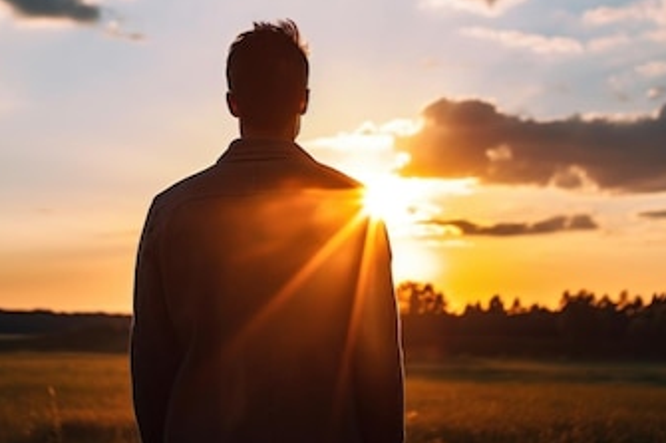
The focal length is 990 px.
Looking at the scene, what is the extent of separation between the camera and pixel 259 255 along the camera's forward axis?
2999mm

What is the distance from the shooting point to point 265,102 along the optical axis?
3167 mm

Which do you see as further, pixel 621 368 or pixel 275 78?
pixel 621 368

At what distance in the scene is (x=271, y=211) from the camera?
9.87 ft

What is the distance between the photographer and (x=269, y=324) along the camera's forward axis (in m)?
3.00

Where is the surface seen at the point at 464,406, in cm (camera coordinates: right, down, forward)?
(357, 503, 2785)

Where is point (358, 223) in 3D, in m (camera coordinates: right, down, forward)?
(0.08, 0.01, 3.09)

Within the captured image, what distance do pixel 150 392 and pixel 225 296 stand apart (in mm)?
456

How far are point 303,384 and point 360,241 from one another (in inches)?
18.3

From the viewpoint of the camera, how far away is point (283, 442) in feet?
9.84

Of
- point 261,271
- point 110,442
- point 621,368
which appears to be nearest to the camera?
point 261,271

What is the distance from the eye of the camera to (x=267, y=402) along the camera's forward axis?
118 inches

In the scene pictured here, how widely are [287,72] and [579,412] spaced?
24113 millimetres

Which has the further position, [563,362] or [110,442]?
[563,362]

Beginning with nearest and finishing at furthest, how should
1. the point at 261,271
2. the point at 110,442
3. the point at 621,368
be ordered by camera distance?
the point at 261,271
the point at 110,442
the point at 621,368

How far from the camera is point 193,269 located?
305 centimetres

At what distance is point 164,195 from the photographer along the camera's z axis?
124 inches

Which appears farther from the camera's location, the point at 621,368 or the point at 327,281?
the point at 621,368

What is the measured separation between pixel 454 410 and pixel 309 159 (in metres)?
24.0

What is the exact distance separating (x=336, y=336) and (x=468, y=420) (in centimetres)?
2107

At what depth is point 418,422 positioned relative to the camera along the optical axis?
76.8ft

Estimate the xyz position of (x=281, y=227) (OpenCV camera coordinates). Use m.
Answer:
(-0.16, 0.02, 3.01)

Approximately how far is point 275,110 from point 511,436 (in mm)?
18531
